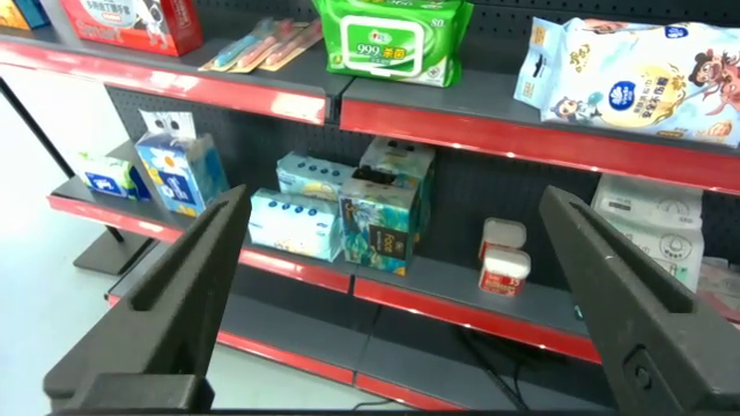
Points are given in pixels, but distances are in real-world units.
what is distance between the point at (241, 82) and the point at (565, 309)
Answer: 693 millimeters
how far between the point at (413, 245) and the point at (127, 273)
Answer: 923 millimeters
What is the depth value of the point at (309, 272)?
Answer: 780 millimeters
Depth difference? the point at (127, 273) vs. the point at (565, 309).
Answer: 429 millimeters
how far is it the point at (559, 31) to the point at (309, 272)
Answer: 589 millimeters
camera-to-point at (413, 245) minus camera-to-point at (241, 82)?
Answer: 223 millimeters
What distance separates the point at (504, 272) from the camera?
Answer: 704 millimeters
